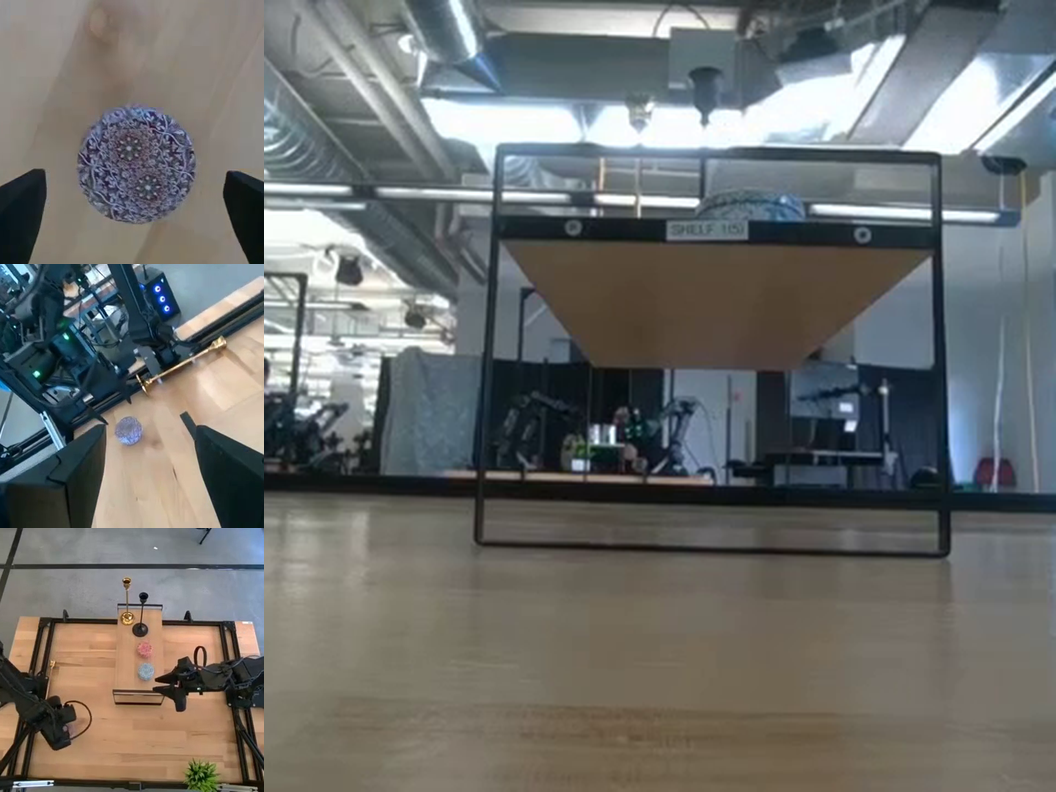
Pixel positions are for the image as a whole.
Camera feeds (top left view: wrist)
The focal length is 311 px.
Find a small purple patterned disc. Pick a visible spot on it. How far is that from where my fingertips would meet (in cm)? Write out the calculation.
Where the fingertips would meet: pixel (134, 183), depth ≈ 11.0 cm
Small purple patterned disc: pixel (137, 162), depth ≈ 16.2 cm
Ahead = object depth - fingertip depth = 16.2 - 11.0 = 5.2 cm
Right of the fingertips ≈ 0.7 cm
Down from the fingertips ≈ -0.2 cm
Distance = sqrt(ahead^2 + right^2 + down^2) = sqrt(5.2^2 + 0.7^2 + (-0.2)^2) = 5.3 cm
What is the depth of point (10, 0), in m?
0.180
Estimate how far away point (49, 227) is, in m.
0.205
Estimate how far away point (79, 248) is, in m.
0.209
